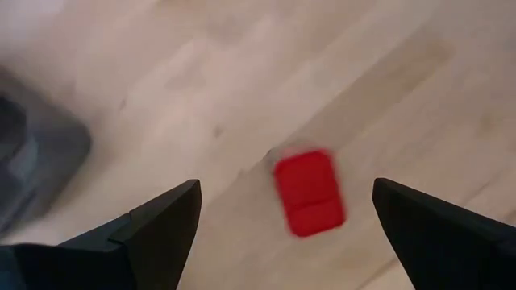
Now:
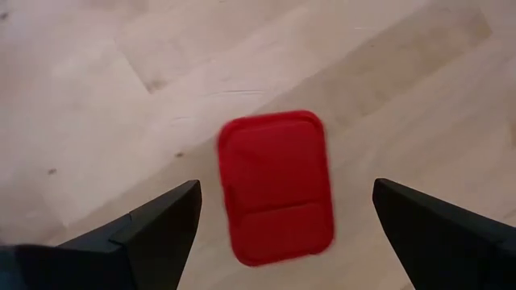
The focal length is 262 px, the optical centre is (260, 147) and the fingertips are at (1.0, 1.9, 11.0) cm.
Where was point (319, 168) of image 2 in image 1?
[330, 181]
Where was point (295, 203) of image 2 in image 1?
[320, 201]
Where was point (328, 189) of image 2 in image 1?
[337, 191]
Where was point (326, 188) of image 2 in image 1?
[336, 190]
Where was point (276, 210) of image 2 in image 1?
[310, 206]
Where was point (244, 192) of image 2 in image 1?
[292, 198]
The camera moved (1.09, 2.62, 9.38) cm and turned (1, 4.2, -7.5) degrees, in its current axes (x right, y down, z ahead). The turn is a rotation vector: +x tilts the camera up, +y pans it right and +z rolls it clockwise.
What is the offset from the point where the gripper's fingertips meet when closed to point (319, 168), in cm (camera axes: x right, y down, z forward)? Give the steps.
Same point in image 1: (330, 181)
Lens distortion: small
With the camera's turn undone = (330, 181) rotated by (-1, -4.2, 7.5) degrees = (305, 193)
Shift in y = 193 - 168 = 25 px
Pixels from centre = 193 - 147 = 46 px
Depth = (focal length × move down - pixels from centre × move ahead) / shift = (262 × 2.62 - 46 × 9.38) / 25 = (686.44 - 431.48) / 25 = 254.96 / 25 = 10.2 cm
Right of the camera = (x - centre x) × depth / focal length = (319 - 260) × 10.2 / 262 = 2.3 cm
Down from the camera = (y - centre y) × depth / focal length = (168 - 147) × 10.2 / 262 = 0.8 cm
Offset = (right, down, depth) - fingertips = (2.3, 0.8, 10.2) - (1.0, 1.9, 11.0) = (1.3, -1.1, -0.8) cm
Between the fingers? maybe
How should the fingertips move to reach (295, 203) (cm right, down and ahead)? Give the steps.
Same point in image 1: (320, 201)
Lens distortion: small
With the camera's turn undone = (320, 201) rotated by (-1, -4.2, 7.5) degrees = (293, 211)
Shift in y = 211 - 203 = 8 px, too small to triangulate
Depth ≈ 11.1 cm
Right of the camera = (x - centre x) × depth / focal length = (295 - 260) × 11.1 / 262 = 1.5 cm
Down from the camera = (y - centre y) × depth / focal length = (203 - 147) × 11.1 / 262 = 2.4 cm
Offset = (right, down, depth) - fingertips = (1.5, 2.4, 11.1) - (1.0, 1.9, 11.0) = (0.5, 0.5, 0.1) cm
Between the fingers? yes
